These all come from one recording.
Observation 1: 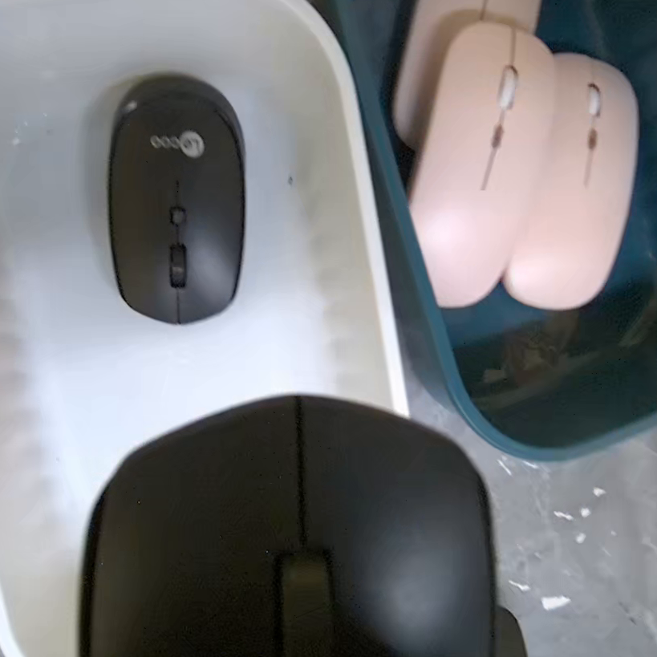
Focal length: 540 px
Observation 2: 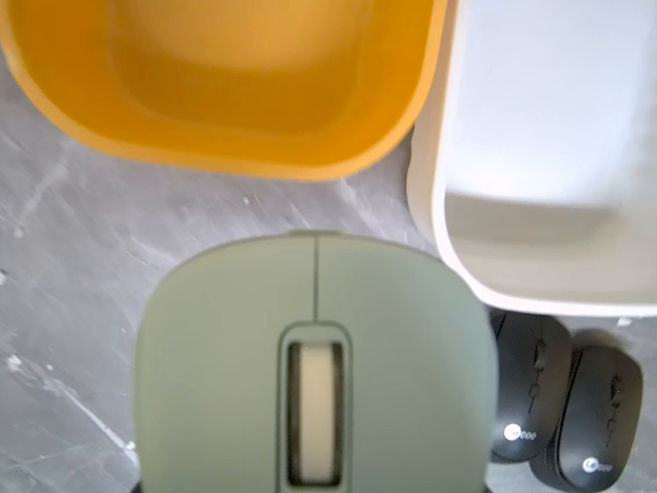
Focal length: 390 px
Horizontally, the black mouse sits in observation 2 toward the right.
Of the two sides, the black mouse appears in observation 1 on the left.
